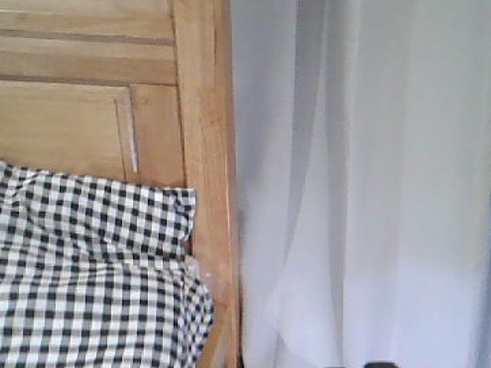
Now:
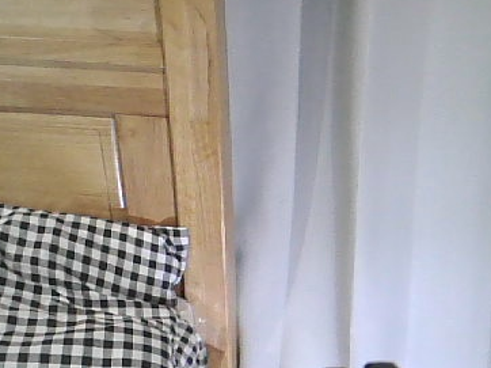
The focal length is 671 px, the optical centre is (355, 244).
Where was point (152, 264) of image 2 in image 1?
[163, 221]
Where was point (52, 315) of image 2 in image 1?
[75, 263]
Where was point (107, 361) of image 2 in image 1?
[126, 302]
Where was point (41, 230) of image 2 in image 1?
[62, 189]
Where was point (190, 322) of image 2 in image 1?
[197, 275]
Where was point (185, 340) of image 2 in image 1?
[193, 290]
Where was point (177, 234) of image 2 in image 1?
[185, 195]
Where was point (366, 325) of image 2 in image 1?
[358, 282]
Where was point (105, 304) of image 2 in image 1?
[121, 256]
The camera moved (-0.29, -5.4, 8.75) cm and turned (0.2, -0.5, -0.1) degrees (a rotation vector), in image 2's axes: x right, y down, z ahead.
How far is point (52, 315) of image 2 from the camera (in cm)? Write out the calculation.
Same point in image 1: (75, 263)
Lens distortion: small
With the camera's turn undone = (75, 263) rotated by (-0.2, 0.5, 0.1) degrees = (82, 265)
Parallax in y = 265 − 315 = -50 px
Pixels from centre = 265 − 244 = 21 px
Depth = (focal length × move down − pixels from centre × move ahead) / parallax = (671 × (-5.4) − 21 × 8.75) / (-50) = (-3623.4 − 183.75) / (-50) = -3807.15 / (-50) = 76.1 cm
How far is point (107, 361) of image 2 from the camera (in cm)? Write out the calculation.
Same point in image 1: (126, 302)
Lens distortion: small
With the camera's turn undone = (126, 302) rotated by (-0.2, 0.5, 0.1) degrees = (132, 304)
Parallax in y = 304 − 361 = -57 px
Pixels from centre = 304 − 244 = 60 px
Depth = (focal length × move down − pixels from centre × move ahead) / parallax = (671 × (-5.4) − 60 × 8.75) / (-57) = (-3623.4 − 525) / (-57) = -4148.4 / (-57) = 72.8 cm
